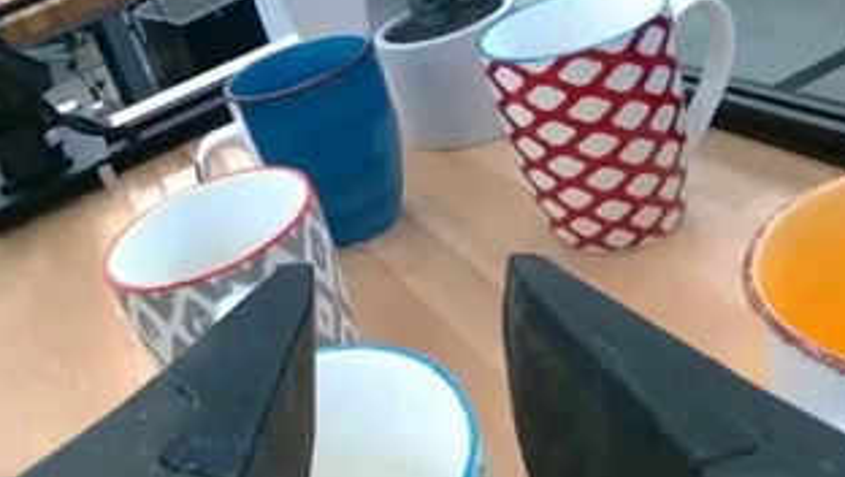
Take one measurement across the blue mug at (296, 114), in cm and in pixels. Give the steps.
Actual size ≈ 10.6 cm
Opposite edges: (229, 81), (398, 166)
Size in pixels = sqrt((398 - 229)^2 + (166 - 81)^2) = 189 px
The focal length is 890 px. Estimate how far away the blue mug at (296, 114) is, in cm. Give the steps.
Distance from the camera = focal length * actual size / size in pixels = 890 * 10.6 / 189 = 49.9 cm
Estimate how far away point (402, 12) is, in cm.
60.4
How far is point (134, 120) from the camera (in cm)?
78.7
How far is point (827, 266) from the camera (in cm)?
21.6
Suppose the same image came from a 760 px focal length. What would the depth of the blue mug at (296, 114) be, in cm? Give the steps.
Distance from the camera = focal length * actual size / size in pixels = 760 * 10.6 / 189 = 42.6 cm
